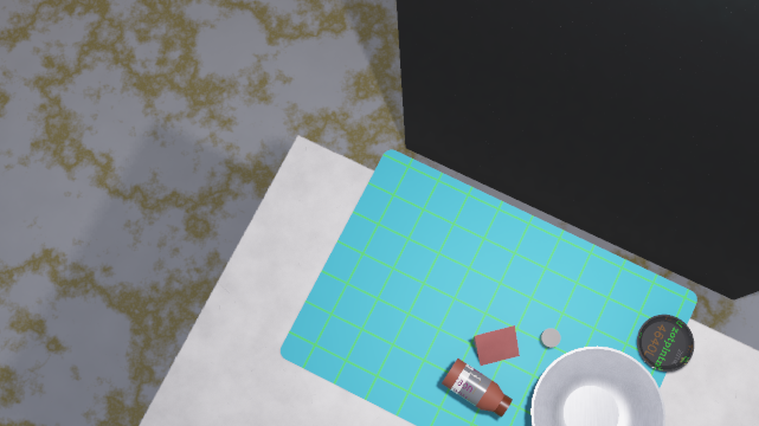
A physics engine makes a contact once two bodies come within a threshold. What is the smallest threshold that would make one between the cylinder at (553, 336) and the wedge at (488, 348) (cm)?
3.4 centimeters
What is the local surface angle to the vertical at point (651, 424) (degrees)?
36°
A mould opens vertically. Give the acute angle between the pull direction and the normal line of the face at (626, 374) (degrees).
48°
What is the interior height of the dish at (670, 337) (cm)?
0.9 centimeters
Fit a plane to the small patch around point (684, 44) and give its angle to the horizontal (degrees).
90°
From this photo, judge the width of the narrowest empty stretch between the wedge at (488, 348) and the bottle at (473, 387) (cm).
1.6 centimeters
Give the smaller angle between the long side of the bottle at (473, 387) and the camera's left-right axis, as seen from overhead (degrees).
34°
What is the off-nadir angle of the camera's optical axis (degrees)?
15°
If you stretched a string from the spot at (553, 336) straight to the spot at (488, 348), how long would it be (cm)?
9.4 centimeters
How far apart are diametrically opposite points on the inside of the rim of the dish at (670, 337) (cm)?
7.7 centimeters
